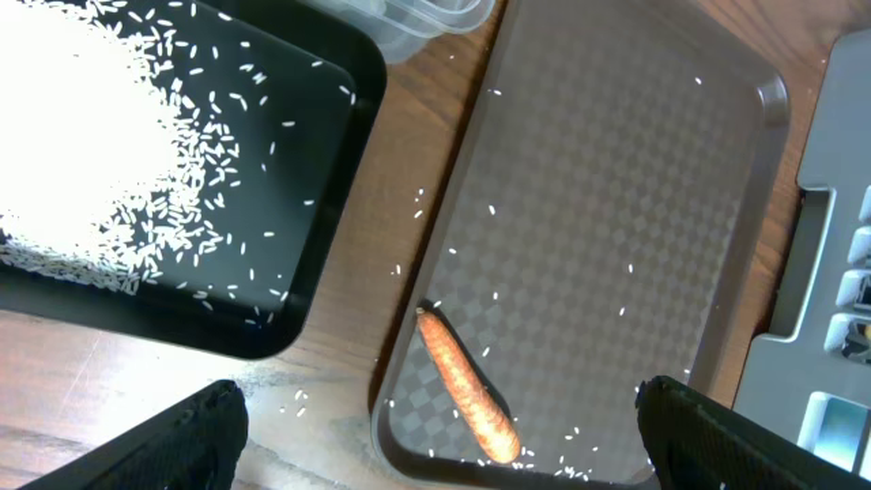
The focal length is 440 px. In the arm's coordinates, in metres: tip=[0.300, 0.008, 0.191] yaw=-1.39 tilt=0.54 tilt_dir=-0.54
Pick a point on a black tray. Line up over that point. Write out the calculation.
Black tray: pixel (301, 36)
Spot straight below the gripper: (320, 280)
Gap right in the picture ≈ -0.012 m
Gap up in the picture ≈ 0.145 m
Picture right, in the arm's axes = (cos(yaw), sin(yaw)) = (cos(-1.39), sin(-1.39)) = (0.180, -0.984)
Picture up, in the arm's axes = (-sin(yaw), cos(yaw)) = (0.984, 0.180)
Move = gap right × picture right + gap up × picture up = -0.012 × (0.180, -0.984) + 0.145 × (0.984, 0.180) = (0.141, 0.038) m
Target = tip + move = (0.300, 0.008) + (0.141, 0.038) = (0.441, 0.046) m
Length of the move = √(0.141² + 0.038²) = 0.146 m
Already lined up (within 0.02 m)? 0.146 ≥ 0.02, so no
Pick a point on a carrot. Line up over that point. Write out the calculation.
Carrot: pixel (485, 417)
Spot straight below the gripper: (320, 280)
Gap right in the picture ≈ 0.104 m
Gap up in the picture ≈ -0.094 m
Picture right, in the arm's axes = (cos(yaw), sin(yaw)) = (cos(-1.39), sin(-1.39)) = (0.180, -0.984)
Picture up, in the arm's axes = (-sin(yaw), cos(yaw)) = (0.984, 0.180)
Move = gap right × picture right + gap up × picture up = 0.104 × (0.180, -0.984) + (-0.094) × (0.984, 0.180) = (-0.074, -0.119) m
Target = tip + move = (0.300, 0.008) + (-0.074, -0.119) = (0.226, -0.111) m
Length of the move = √((-0.074)² + (-0.119)²) = 0.140 m
Already lined up (within 0.02 m)? 0.140 ≥ 0.02, so no
